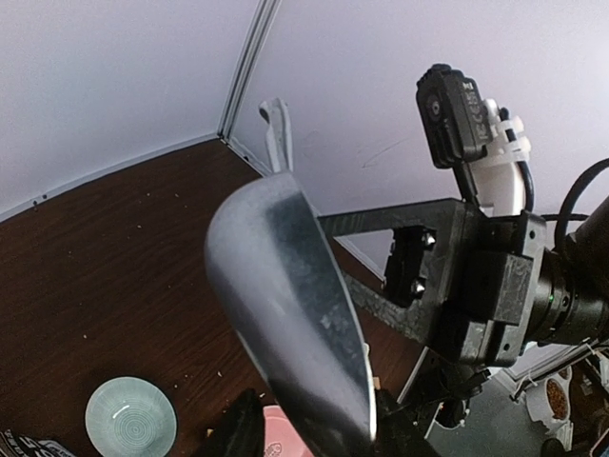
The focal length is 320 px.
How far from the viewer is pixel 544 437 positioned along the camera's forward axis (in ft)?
1.76

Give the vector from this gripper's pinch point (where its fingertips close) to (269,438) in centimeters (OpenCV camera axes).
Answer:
(-5.7, 21.0, 26.9)

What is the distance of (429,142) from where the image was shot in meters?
0.17

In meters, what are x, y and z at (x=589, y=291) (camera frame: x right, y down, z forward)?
(0.157, 0.031, 0.133)

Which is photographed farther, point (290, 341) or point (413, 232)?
point (413, 232)

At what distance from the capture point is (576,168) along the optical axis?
0.42 m

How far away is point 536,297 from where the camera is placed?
0.13 meters

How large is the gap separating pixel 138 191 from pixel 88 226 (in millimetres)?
130

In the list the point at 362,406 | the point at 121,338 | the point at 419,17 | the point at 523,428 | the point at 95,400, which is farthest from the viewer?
the point at 523,428

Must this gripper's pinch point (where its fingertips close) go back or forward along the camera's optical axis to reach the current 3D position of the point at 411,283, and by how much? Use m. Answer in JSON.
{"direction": "forward", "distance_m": 0.042}

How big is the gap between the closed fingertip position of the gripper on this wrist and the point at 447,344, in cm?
6.1

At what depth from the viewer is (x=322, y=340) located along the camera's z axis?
0.08 m

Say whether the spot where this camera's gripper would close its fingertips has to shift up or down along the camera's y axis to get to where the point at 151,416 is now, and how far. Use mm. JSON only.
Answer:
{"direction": "down", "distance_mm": 168}

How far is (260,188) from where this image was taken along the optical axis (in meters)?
0.09

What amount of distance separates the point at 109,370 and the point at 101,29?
53.0 centimetres

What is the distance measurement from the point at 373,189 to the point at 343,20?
14.37 inches

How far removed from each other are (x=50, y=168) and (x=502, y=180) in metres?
0.68

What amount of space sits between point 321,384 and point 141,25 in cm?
62.4

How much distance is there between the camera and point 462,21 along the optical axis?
1.396 feet

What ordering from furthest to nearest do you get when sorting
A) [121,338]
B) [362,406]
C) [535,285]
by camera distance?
[121,338] > [535,285] > [362,406]

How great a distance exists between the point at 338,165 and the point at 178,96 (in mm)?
393

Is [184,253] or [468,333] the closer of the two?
[468,333]

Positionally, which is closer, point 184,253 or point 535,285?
point 535,285

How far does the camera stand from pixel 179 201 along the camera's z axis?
59.9 cm

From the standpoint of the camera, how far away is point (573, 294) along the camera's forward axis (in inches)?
5.21

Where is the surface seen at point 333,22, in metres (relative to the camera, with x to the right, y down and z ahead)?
(0.043, -0.442, 0.555)

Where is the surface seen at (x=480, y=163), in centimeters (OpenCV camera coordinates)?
(8.5, -3.8, 14.5)
